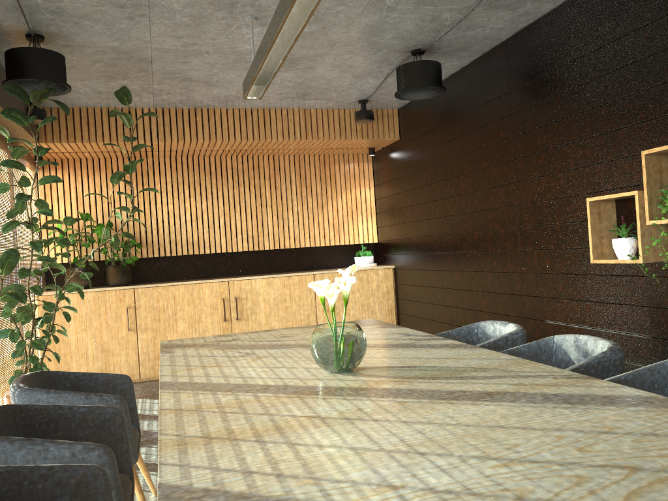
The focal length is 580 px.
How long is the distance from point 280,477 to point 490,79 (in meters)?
5.21

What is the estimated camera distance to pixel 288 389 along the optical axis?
2.67 m

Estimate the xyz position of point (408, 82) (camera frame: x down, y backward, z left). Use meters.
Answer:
(-1.63, -5.62, -0.73)

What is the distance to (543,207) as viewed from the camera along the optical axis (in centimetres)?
523

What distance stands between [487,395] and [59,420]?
206cm

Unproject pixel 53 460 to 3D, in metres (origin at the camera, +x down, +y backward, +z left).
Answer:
(0.84, -2.31, 1.12)

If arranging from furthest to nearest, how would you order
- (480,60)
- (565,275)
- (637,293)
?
1. (480,60)
2. (565,275)
3. (637,293)

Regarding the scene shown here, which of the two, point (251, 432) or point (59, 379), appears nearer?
point (251, 432)

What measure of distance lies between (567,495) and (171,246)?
298 inches

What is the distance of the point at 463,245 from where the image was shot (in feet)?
21.9

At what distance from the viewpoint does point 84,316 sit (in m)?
7.45

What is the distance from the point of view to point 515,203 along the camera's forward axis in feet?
18.5

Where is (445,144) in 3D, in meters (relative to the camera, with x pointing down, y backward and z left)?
(-1.27, -6.91, -1.34)

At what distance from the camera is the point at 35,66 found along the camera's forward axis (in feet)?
15.1

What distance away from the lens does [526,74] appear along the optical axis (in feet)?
17.5

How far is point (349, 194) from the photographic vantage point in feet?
30.0

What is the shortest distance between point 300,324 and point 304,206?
186 centimetres

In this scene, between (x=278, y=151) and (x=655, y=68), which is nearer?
(x=655, y=68)

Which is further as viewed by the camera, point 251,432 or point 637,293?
point 637,293

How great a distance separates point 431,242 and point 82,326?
4.62 meters

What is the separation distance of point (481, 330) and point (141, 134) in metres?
4.91

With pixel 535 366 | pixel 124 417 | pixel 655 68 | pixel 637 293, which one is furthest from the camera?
pixel 637 293

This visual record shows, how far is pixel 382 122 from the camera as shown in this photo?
811 cm
